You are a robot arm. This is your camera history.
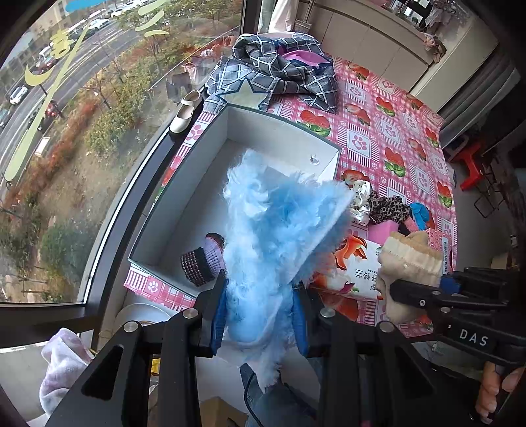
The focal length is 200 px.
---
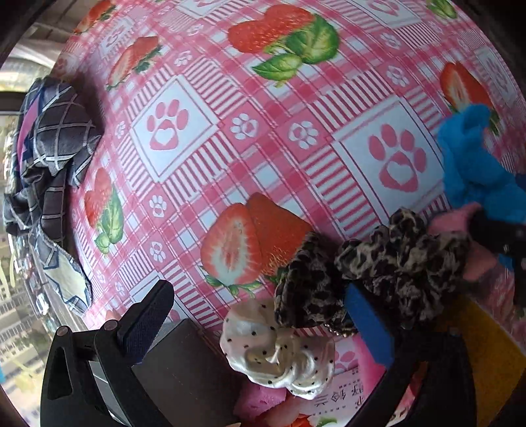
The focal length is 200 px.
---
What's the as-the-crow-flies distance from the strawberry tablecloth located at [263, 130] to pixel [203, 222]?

Roughly 83 millimeters

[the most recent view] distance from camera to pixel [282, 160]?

Roughly 135 millimeters

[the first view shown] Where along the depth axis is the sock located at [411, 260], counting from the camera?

Roughly 122 millimeters

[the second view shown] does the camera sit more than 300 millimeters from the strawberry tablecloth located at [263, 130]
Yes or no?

No

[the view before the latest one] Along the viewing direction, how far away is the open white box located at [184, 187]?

Roughly 288 millimeters

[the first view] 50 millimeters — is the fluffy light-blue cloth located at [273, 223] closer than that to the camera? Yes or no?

No

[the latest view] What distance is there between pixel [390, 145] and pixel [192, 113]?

Roughly 158 millimeters

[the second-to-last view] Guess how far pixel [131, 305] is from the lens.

Roughly 712 millimeters

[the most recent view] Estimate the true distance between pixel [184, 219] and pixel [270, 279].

Roughly 84 millimeters

